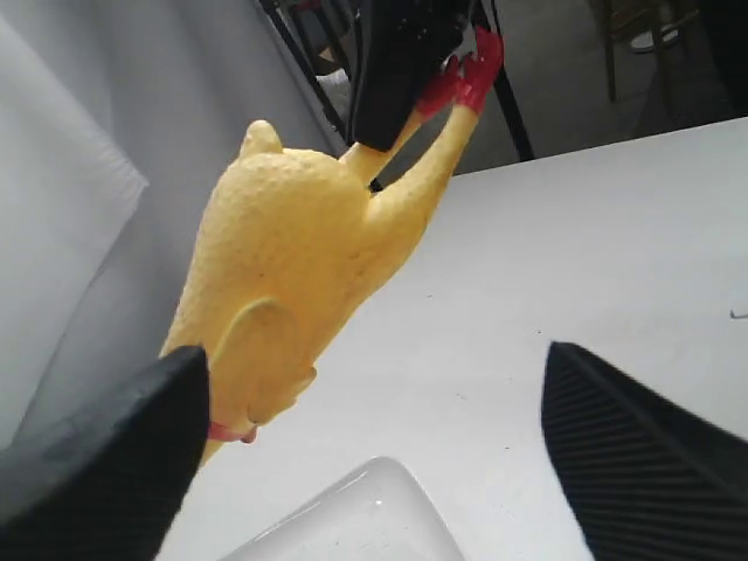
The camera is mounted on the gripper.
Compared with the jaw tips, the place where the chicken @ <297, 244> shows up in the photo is higher.
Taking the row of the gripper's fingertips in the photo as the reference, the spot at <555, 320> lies above it.
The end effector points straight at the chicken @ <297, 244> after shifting 1 inch to the left and 1 inch up.
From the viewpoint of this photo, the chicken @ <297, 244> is 6 inches away.
